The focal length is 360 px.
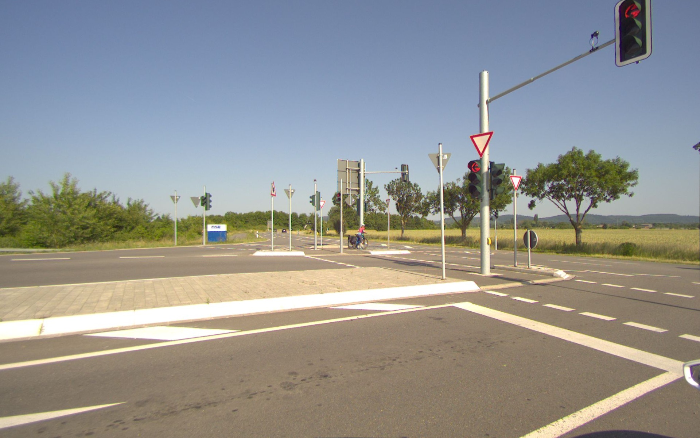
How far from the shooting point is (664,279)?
34.2ft

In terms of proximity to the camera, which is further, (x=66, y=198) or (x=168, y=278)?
(x=66, y=198)

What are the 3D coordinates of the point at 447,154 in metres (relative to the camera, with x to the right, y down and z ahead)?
(2.38, -1.62, 9.00)

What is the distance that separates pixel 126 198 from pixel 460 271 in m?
35.3

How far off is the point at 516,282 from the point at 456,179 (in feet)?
131

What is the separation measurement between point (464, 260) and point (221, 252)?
10403 mm

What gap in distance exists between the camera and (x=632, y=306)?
263 inches

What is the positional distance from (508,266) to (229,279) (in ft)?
29.7

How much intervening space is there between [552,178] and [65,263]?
3850cm

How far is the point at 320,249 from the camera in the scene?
66.0 feet

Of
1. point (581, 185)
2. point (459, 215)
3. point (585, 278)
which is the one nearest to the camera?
point (585, 278)

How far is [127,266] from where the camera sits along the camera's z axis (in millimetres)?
10567

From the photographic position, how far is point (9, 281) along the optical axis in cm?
776

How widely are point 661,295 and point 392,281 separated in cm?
580

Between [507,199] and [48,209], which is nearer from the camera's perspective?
[48,209]

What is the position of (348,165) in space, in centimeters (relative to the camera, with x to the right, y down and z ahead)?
(-29, -379, 2527)

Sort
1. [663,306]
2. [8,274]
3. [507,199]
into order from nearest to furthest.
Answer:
[663,306]
[8,274]
[507,199]

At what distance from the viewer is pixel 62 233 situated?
88.7ft

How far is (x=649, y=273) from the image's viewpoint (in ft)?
38.2

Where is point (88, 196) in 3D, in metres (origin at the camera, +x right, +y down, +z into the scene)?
(-23.50, -2.09, 31.87)

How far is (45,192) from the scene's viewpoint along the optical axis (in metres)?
26.1

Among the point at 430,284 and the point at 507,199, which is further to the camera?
the point at 507,199

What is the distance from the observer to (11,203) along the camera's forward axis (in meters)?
29.9
